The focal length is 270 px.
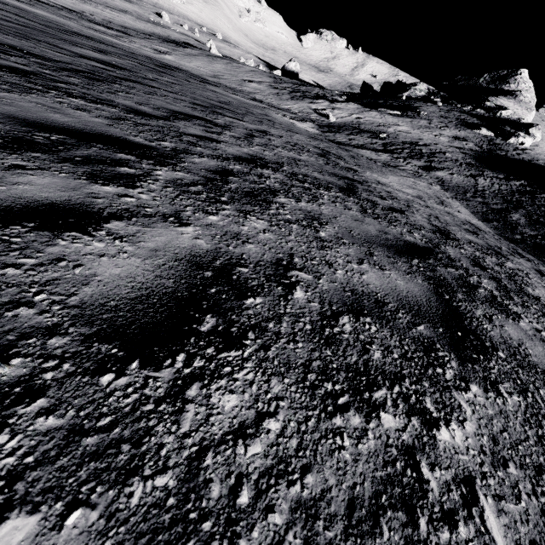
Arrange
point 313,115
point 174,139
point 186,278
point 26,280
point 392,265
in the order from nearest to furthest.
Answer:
point 26,280
point 186,278
point 392,265
point 174,139
point 313,115

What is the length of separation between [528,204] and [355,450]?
20544 millimetres

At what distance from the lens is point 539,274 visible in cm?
622

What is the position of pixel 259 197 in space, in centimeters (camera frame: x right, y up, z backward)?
(-16, 89, -326)

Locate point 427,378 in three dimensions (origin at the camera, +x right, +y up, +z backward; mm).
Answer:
(892, -612, -1572)

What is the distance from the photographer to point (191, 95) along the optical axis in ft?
31.9

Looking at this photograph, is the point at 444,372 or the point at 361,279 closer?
the point at 444,372

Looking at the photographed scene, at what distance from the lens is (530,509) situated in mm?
1109

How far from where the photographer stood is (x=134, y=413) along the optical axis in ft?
2.98

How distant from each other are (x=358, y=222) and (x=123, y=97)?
18.0 ft

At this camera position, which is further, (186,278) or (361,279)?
(361,279)

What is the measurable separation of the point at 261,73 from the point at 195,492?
37.3m

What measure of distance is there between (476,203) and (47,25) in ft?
74.4

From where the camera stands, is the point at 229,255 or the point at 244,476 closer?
the point at 244,476

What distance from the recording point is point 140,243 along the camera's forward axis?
1702 mm

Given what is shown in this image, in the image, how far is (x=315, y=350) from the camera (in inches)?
57.1

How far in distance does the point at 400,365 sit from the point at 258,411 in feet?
3.14

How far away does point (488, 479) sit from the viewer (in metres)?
1.16

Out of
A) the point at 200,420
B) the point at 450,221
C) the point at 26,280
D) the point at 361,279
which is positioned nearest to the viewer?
the point at 200,420

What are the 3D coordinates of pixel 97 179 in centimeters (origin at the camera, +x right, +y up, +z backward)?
(-142, 76, -222)

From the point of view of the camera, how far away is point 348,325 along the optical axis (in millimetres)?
1740

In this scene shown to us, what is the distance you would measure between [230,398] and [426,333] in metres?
1.59

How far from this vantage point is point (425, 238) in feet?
14.9
